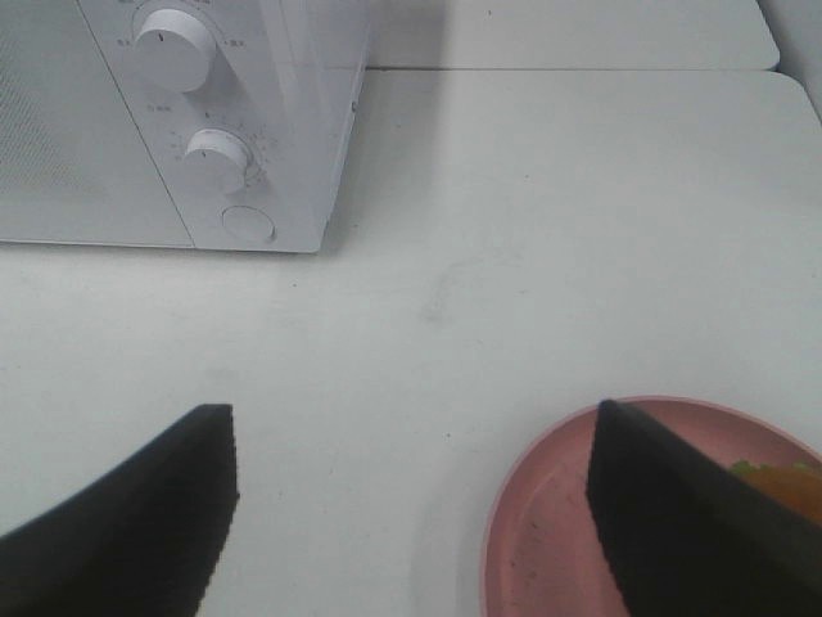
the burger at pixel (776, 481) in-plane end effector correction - right by 16 centimetres / down by 11 centimetres
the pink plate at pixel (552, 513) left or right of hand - right
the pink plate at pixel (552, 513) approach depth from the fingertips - 19 centimetres
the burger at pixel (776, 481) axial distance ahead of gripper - 13 centimetres
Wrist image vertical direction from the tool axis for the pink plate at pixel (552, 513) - down
